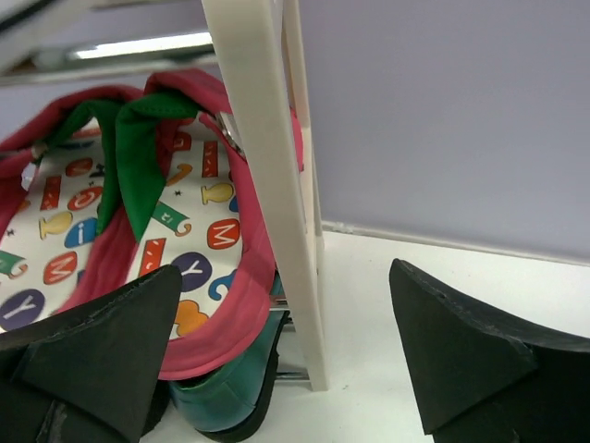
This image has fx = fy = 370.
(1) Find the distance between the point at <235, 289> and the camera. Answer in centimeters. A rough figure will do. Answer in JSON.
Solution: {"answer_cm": 19}
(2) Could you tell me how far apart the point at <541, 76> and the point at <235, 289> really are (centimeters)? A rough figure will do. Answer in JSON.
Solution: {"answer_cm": 28}
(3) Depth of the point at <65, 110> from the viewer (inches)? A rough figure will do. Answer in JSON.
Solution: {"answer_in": 9}
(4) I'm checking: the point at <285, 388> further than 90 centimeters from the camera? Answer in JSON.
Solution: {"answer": false}
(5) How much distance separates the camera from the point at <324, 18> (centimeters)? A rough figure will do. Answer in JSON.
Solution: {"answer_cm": 30}
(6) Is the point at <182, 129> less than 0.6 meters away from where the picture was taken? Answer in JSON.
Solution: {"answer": true}
